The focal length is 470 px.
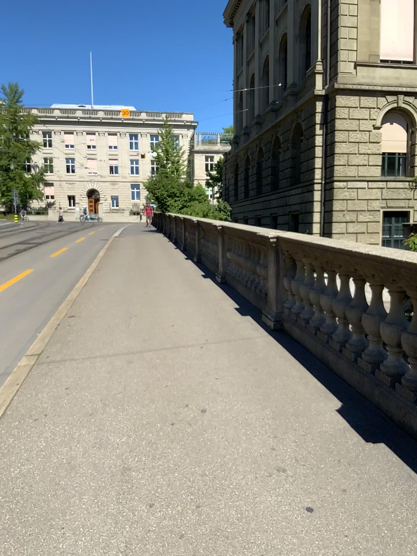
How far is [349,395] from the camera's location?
336 cm

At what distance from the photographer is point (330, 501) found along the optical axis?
2203 millimetres

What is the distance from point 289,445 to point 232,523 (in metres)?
0.73

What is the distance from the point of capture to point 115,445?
2.80 m

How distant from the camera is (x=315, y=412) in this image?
3.10 metres

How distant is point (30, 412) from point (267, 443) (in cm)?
168

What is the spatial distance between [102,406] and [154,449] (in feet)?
2.54

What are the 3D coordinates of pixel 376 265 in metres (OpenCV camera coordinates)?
(1.08, -0.07, 3.02)

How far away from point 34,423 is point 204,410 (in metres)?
1.13

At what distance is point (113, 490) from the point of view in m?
2.35

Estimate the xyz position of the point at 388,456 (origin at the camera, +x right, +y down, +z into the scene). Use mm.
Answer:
(981, 983, 2557)

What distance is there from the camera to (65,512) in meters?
2.20

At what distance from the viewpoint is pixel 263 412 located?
3.14m

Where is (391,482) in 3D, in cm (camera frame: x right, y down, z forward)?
(91, 103, 233)

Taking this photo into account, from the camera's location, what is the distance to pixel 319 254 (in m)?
3.95

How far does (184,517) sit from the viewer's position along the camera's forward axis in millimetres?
2137
